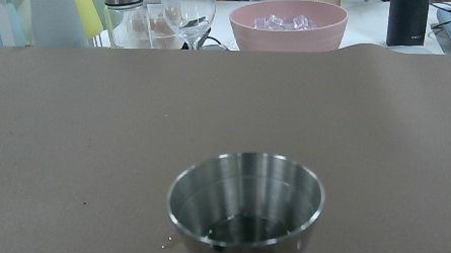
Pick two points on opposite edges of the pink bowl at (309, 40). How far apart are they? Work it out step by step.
Actual span ≈ 17.6 cm
Edge pixels: (231, 25), (345, 25)
Span in the image = 345 - 231 = 114 px
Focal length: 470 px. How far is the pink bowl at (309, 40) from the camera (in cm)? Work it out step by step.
Depth = focal length · actual span / span in the image = 470 · 17.6 / 114 = 72.6 cm
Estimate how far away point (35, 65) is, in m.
0.57
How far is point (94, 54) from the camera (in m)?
0.60
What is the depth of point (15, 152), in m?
0.39
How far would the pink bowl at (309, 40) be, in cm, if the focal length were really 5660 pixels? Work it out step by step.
Depth = focal length · actual span / span in the image = 5660 · 17.6 / 114 = 873.8 cm
